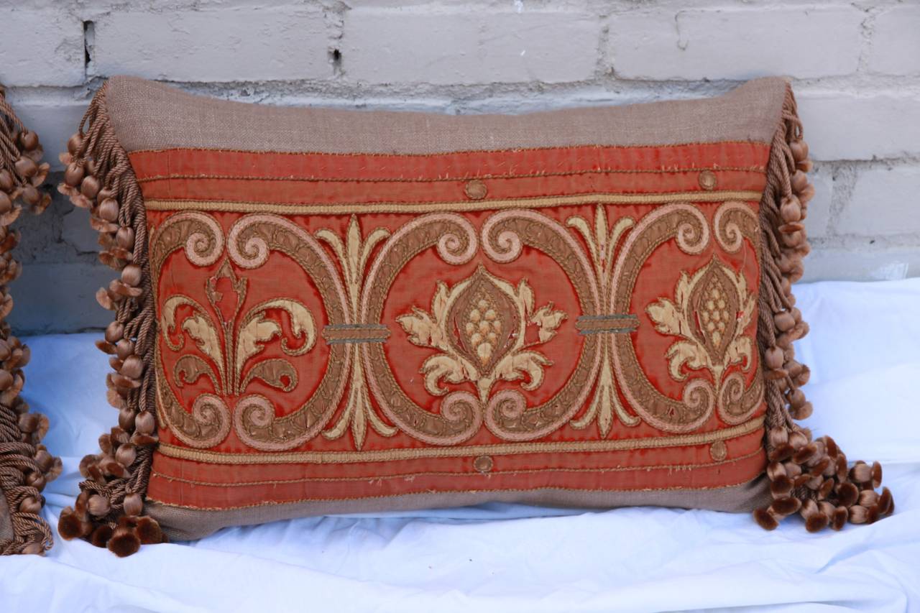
How far is the rust velvet pillow at (446, 309) from me, looking through this camera? I need it in centimeters. About 80.3 cm from the camera.
From this vantage point, how far off is pixel (412, 324)? I need it in centimeters. The depth is 80.3 cm.
Depth estimate for the white brick at (468, 46), please. I need it in centimeters. It's roughly 92.3 cm from the lens.
How far does the camera sit from pixel (701, 200)? I need it in centimeters. It's about 83.1 cm away.
